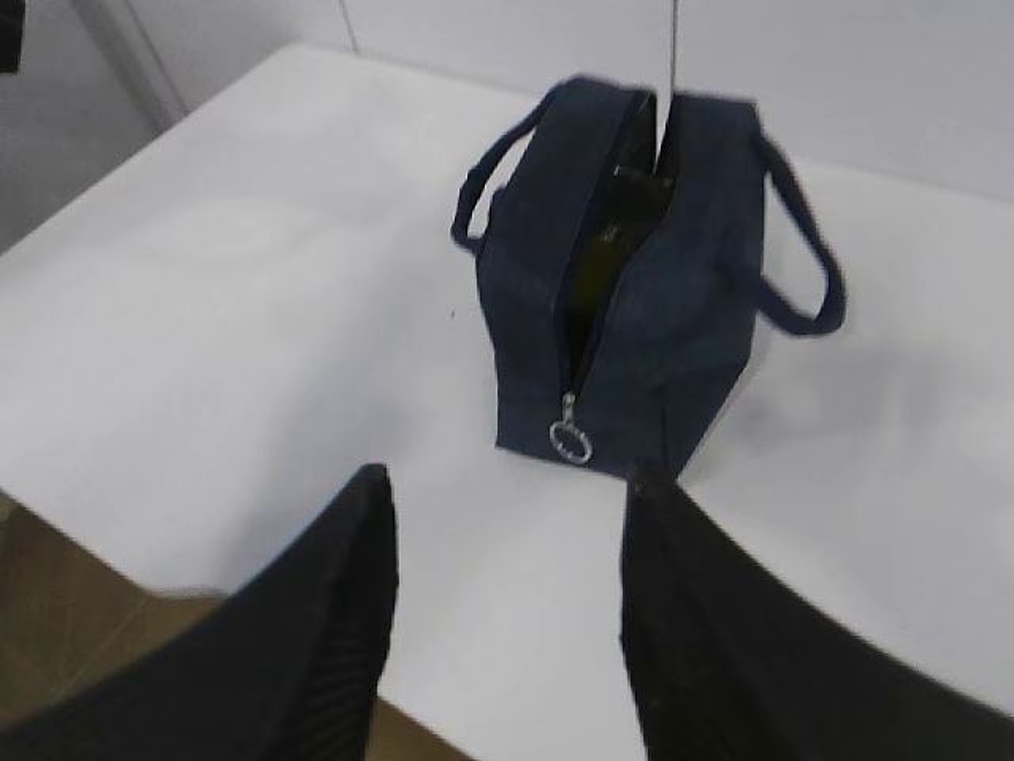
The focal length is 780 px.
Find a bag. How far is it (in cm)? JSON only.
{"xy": [625, 289], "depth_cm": 40.0}
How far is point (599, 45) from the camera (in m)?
0.742
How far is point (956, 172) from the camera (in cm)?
64.7
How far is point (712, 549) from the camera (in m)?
0.092
